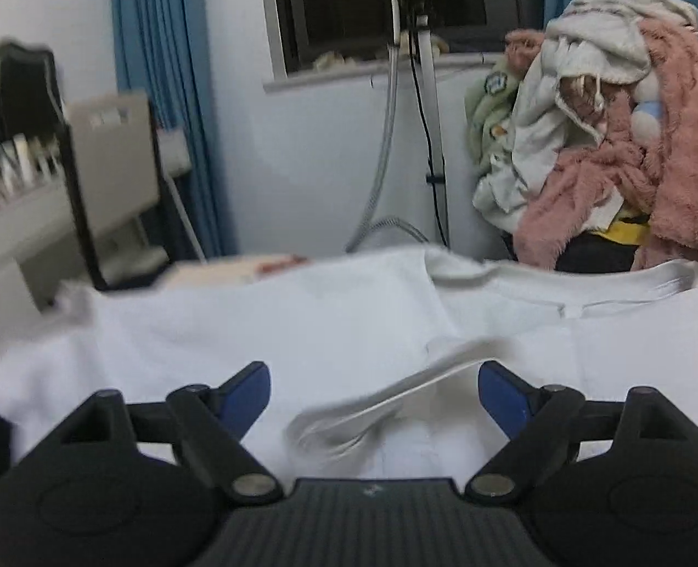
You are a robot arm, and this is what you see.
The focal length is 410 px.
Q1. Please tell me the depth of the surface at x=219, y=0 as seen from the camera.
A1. The surface at x=219, y=0 sits about 127.9 cm away.

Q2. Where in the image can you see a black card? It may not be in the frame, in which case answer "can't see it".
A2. can't see it

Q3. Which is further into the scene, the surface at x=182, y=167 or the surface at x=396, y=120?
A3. Farther: the surface at x=182, y=167

